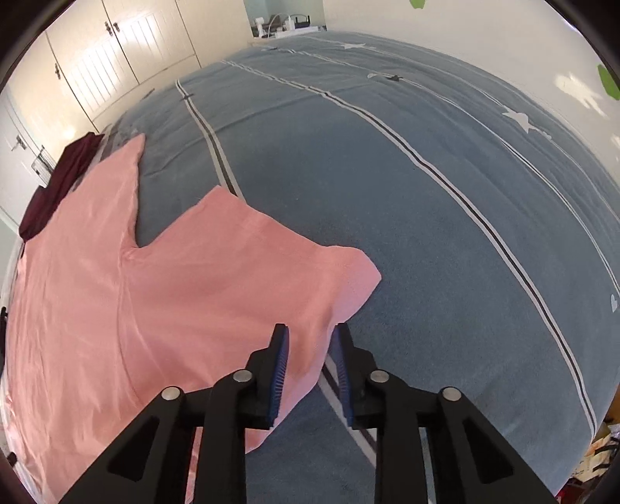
> Does the gap between the lens and the point at (305,343) exceed 26 centimetres?
No.
> Please tell me the depth of the point at (124,252) as seen from the camera. Use cm. No need to be exact. Write numbers in words.
Twenty centimetres.
> How far back from the lens is the point at (347,350) (cm)? No need to be exact. Write numbers in words.
Nine centimetres.
> Given the point at (193,266) and the point at (462,303), return the one closer to the camera.
The point at (462,303).
> How far would I have to move to get from the point at (462,303) to the point at (347,350) in a straight line (cm)? No need to be exact. Write numbers in words.
Ten centimetres.
> Say how far the point at (446,371) is from the point at (124,252). Use cm. No need to be exact. Write numbers in words.
Thirty centimetres.
> Quick one: depth of the point at (446,371) (cm)? No need to be exact. Write numbers in words.
Twelve centimetres.
> What's the z-distance of the point at (415,359) from the camera (cm)? No need to be exact. Write numbers in words.
Thirteen centimetres.
